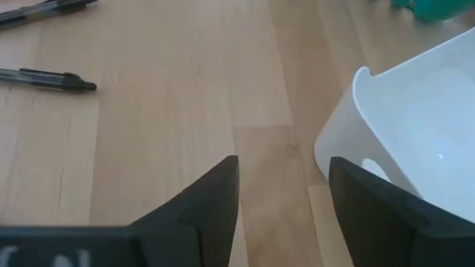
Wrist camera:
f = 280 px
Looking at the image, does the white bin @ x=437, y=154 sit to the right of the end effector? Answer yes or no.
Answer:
Yes.
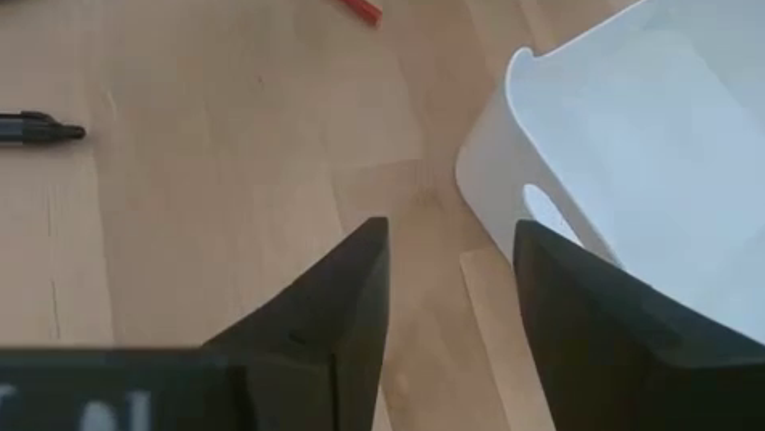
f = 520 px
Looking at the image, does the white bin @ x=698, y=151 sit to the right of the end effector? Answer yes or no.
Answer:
Yes.
